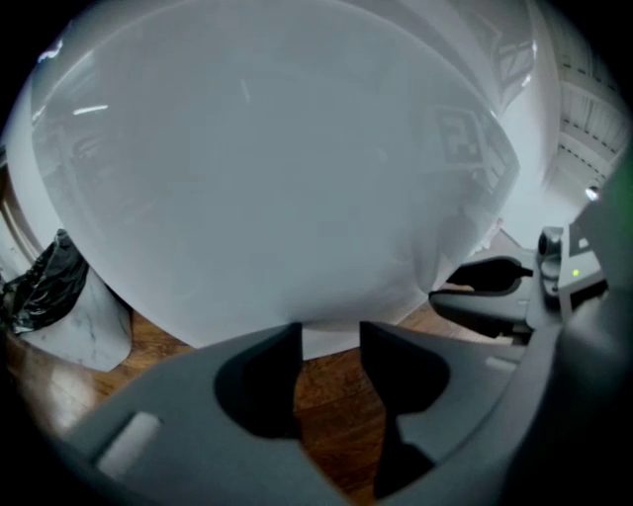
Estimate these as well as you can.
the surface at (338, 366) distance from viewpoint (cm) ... 24.8
